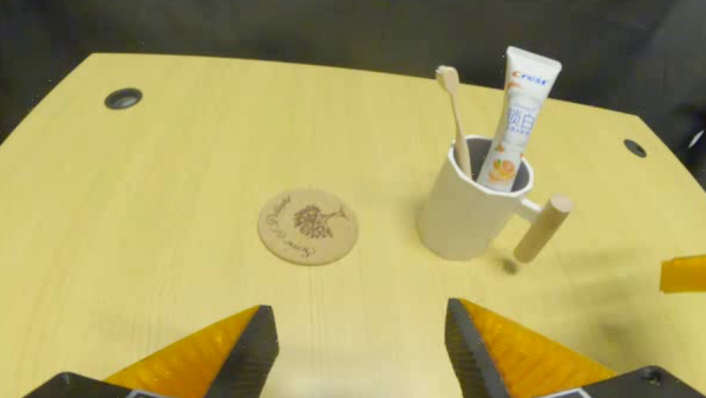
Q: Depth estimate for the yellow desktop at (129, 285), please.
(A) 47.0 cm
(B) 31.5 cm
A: B
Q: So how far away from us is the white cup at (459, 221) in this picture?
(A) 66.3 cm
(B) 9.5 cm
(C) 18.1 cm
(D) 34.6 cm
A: D
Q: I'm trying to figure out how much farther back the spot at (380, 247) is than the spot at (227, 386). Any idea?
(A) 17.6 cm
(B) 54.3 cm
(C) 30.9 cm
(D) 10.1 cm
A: C
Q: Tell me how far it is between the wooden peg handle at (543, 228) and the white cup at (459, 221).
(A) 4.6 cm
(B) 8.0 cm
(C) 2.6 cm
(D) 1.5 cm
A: B
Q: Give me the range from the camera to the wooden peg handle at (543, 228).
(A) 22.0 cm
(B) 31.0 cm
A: B
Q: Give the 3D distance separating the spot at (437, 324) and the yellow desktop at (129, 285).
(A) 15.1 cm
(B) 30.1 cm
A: B
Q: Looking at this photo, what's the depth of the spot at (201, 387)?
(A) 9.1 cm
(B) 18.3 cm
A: A
